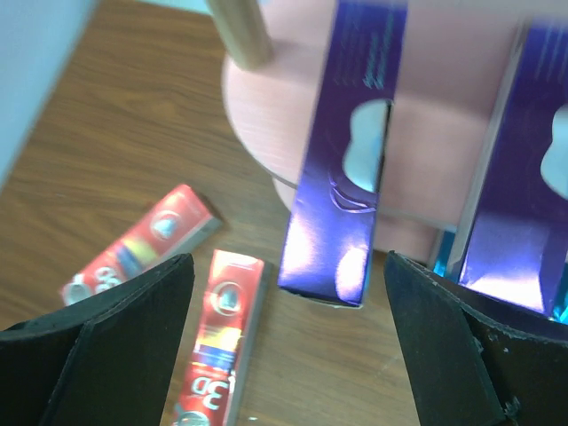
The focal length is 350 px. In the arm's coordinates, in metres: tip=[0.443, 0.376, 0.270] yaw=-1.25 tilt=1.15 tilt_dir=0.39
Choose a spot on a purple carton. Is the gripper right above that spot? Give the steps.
Purple carton: at (342, 177)
Spot straight below the gripper: (293, 265)
Error right in the picture ≈ 0.025 m
Error up in the picture ≈ 0.042 m
Picture right, in the arm's axes = (cos(yaw), sin(yaw)) = (cos(-1.25), sin(-1.25)) = (0.315, -0.949)
Picture up, in the arm's axes = (-sin(yaw), cos(yaw)) = (0.949, 0.315)
Move = error right · picture right + error up · picture up = 0.025 · (0.315, -0.949) + 0.042 · (0.949, 0.315) = (0.048, -0.010) m
Goal = tip + move = (0.443, 0.376) + (0.048, -0.010) = (0.491, 0.366) m
Length of the move = √(0.048² + (-0.010)²) = 0.049 m
Lined up (within 0.02 m)? 0.049 ≥ 0.02, so no
